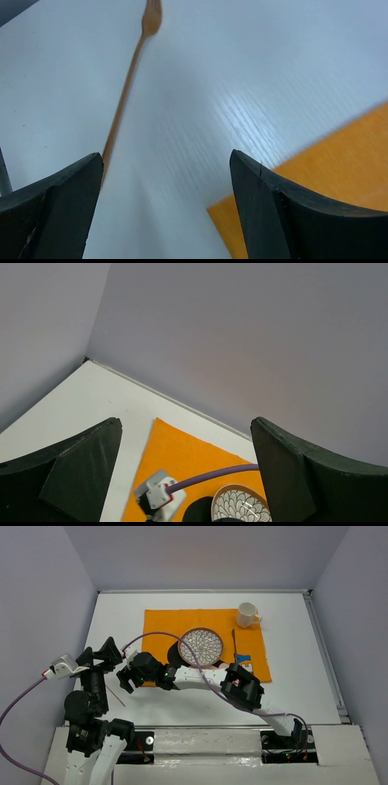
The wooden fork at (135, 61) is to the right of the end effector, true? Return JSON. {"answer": false}
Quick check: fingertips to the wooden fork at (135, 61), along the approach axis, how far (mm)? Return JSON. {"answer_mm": 118}
